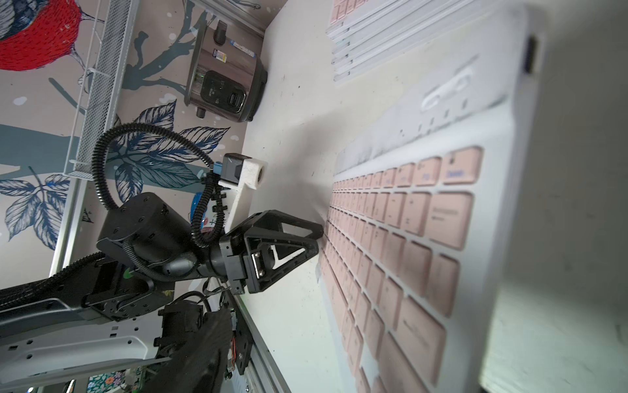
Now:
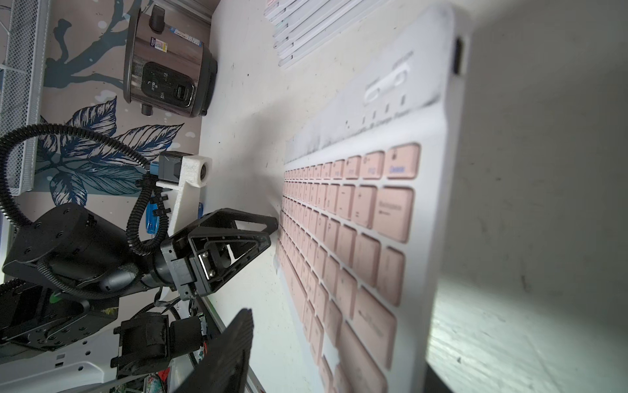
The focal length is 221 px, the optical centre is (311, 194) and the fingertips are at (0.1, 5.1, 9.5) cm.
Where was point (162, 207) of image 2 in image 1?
[220, 204]
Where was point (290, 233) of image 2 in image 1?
[335, 243]
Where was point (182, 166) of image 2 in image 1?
[242, 168]
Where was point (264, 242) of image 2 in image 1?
[313, 249]
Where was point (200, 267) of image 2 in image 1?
[252, 266]
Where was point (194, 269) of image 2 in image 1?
[246, 267]
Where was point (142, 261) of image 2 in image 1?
[200, 252]
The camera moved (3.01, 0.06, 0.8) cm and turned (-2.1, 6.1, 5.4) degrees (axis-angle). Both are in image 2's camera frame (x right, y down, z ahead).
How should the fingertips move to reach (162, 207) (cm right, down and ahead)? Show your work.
Match in image 1: (220, 204)
Lens distortion: small
Corrected for the turn = (220, 204) rotated by (2.1, -6.1, -5.4) degrees = (192, 206)
Shift in x = 192 - 162 = 30 px
Pixels from centre = 192 - 311 = -119 px
Depth = (focal length * move right - pixels from centre * move ahead) / shift = (221 * 3.01 - (-119) * 0.8) / 30 = (665.21 - (-95.2)) / 30 = 760.41 / 30 = 25.3 cm
Right of the camera = (x - centre x) * depth / focal length = (162 - 311) * 25.3 / 221 = -17.1 cm
Down from the camera = (y - centre y) * depth / focal length = (207 - 194) * 25.3 / 221 = 1.5 cm
From the fingertips = (right, down, depth) - fingertips = (-17.1, 1.5, 25.3) - (0.1, 5.1, 9.5) = (-17.2, -3.6, 15.8) cm
Between the fingers? no
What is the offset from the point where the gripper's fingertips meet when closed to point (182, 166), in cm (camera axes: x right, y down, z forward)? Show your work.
Match in image 1: (242, 168)
Lens distortion: small
Corrected for the turn = (242, 168) rotated by (2.1, -6.1, -5.4) degrees = (212, 167)
Shift in x = 212 - 182 = 30 px
Pixels from centre = 212 - 311 = -99 px
Depth = (focal length * move right - pixels from centre * move ahead) / shift = (221 * 3.01 - (-99) * 0.8) / 30 = (665.21 - (-79.2)) / 30 = 744.41 / 30 = 24.8 cm
Right of the camera: about -14.6 cm
Down from the camera: about -2.9 cm
From the fingertips = (right, down, depth) - fingertips = (-14.6, -2.9, 24.8) - (0.1, 5.1, 9.5) = (-14.7, -8.0, 15.3) cm
Between the fingers? no
